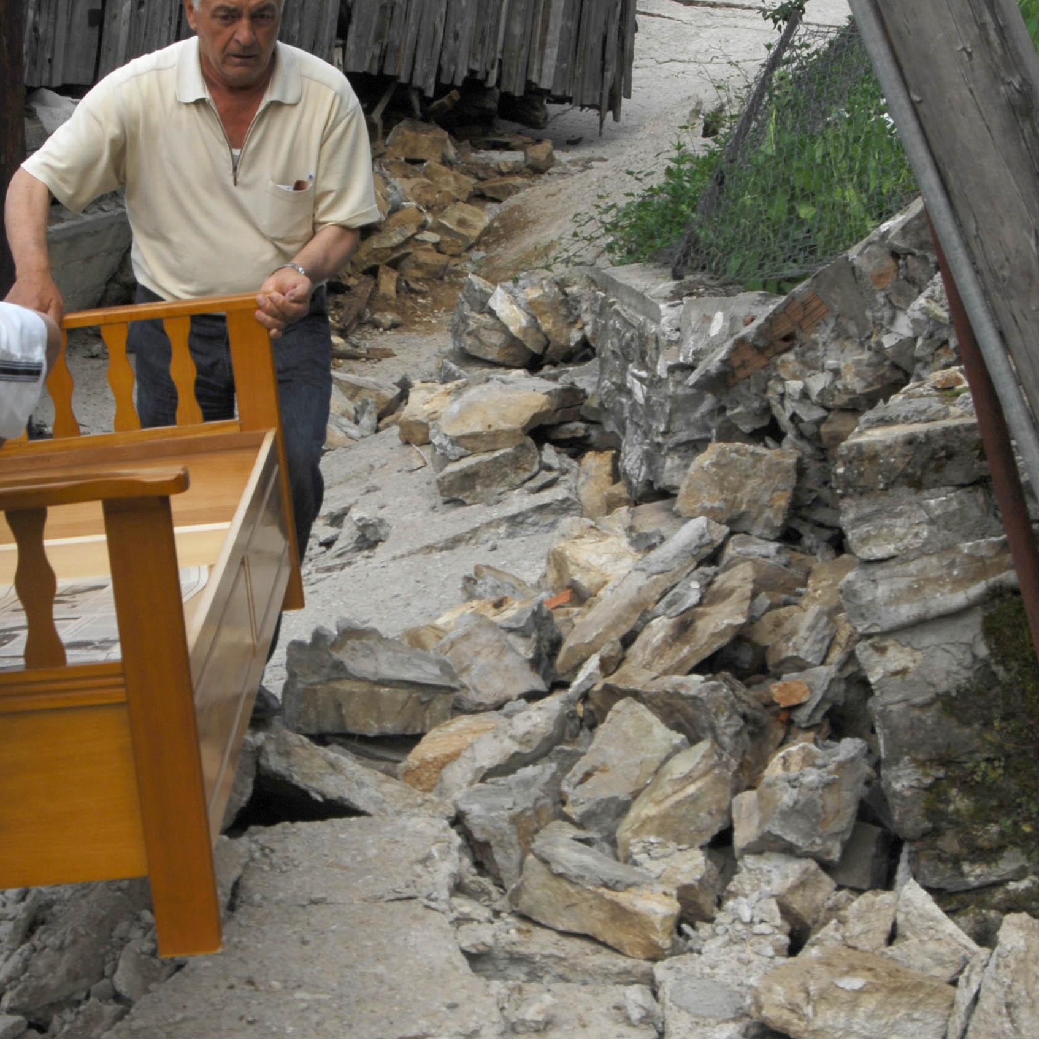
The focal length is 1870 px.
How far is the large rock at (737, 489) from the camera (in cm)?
553.1
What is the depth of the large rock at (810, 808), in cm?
407.4
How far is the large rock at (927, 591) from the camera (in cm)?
414.5
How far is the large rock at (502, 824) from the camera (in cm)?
416.0
